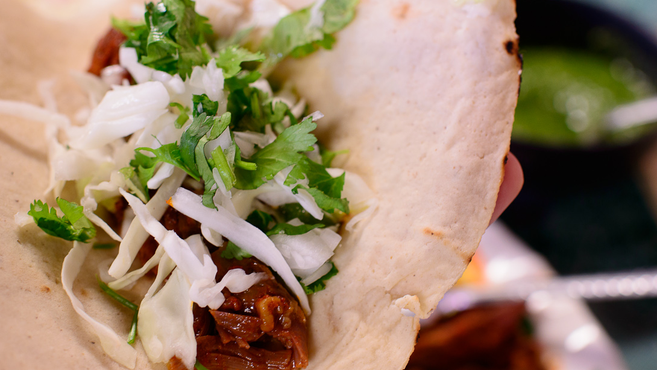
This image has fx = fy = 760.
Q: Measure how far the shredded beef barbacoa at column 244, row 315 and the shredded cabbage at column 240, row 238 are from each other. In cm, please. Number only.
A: 1.6
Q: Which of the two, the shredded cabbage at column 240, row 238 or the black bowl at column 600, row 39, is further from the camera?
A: black bowl
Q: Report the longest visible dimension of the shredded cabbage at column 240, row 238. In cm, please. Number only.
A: 3.8
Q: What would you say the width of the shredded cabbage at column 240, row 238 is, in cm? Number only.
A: 0.5
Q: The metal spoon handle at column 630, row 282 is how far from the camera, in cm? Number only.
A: 25.9
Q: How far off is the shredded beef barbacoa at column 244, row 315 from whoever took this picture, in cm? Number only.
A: 15.8
